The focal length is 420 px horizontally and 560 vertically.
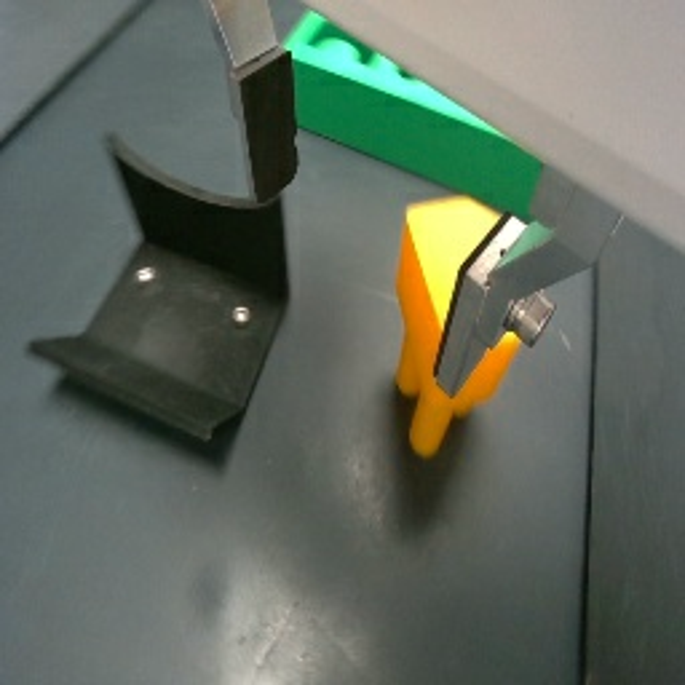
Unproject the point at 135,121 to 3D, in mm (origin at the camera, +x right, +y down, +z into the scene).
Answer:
(-185, -153, 383)

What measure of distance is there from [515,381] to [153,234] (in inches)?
10.42

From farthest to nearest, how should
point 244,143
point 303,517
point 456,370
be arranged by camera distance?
point 303,517, point 244,143, point 456,370

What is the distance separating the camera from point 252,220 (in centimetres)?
25.7

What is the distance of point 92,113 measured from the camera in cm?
38.7

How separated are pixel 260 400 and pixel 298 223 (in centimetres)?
12.0

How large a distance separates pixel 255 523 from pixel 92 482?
0.098m

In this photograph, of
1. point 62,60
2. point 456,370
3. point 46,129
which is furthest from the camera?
point 62,60

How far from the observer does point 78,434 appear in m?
0.253

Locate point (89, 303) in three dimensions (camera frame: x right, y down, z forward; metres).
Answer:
(-0.175, -0.021, 0.295)

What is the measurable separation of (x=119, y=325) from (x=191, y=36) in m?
0.294

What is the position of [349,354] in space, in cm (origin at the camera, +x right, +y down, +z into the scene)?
(1.0, 0.6, 28.2)

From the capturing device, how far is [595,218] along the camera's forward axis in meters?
0.084

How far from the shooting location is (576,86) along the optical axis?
0.056 meters

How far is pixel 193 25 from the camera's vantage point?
1.500 feet

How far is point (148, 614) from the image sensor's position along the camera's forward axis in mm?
213

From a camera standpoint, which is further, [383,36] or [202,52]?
[202,52]

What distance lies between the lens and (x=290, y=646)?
209mm

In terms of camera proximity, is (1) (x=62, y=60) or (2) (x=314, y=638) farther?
(1) (x=62, y=60)

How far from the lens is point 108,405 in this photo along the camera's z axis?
0.860 feet

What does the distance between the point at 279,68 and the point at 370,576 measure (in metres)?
0.188

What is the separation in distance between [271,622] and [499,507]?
0.444 ft

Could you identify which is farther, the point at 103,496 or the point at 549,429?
the point at 549,429
